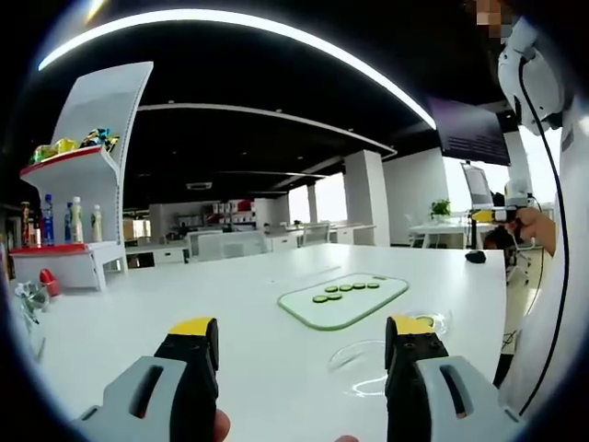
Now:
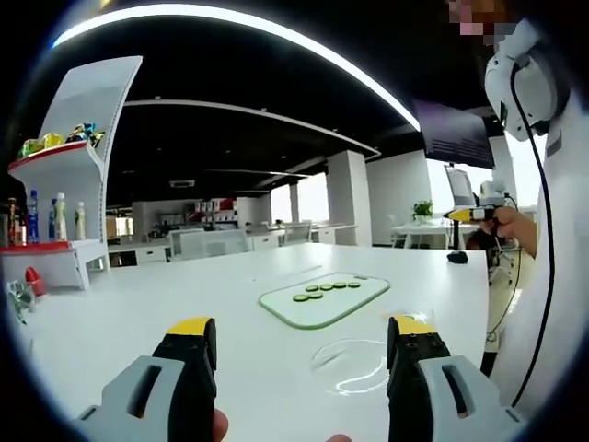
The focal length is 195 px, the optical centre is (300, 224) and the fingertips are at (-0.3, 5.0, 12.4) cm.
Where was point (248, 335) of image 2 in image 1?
[266, 336]
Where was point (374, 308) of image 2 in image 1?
[392, 310]
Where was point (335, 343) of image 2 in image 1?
[353, 344]
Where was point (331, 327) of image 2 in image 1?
[350, 328]
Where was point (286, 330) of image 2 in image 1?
[305, 331]
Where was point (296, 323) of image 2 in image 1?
[315, 324]
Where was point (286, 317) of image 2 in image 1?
[305, 318]
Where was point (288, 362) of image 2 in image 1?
[306, 363]
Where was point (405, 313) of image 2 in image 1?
[422, 314]
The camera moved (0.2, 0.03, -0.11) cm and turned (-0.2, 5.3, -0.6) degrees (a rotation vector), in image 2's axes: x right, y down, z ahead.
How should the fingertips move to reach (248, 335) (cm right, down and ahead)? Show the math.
Same point in image 1: (266, 336)
Lens distortion: too large to triangulate
Depth by eye ≈ 26.5 cm
Right of the camera ≈ -8.2 cm
Down from the camera ≈ 17.7 cm
Offset = (right, down, depth) - fingertips = (-8.2, 17.7, 26.5) - (-0.3, 5.0, 12.4) = (-7.9, 12.7, 14.1) cm
Would the fingertips close on that exact spot? no
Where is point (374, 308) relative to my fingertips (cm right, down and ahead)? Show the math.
Same point in image 1: (392, 310)
Lens distortion: too large to triangulate
Depth by eye ≈ 32.3 cm
Right of the camera ≈ 13.9 cm
Down from the camera ≈ 16.0 cm
Offset = (right, down, depth) - fingertips = (13.9, 16.0, 32.3) - (-0.3, 5.0, 12.4) = (14.2, 11.0, 19.9) cm
Would the fingertips close on that exact spot? no
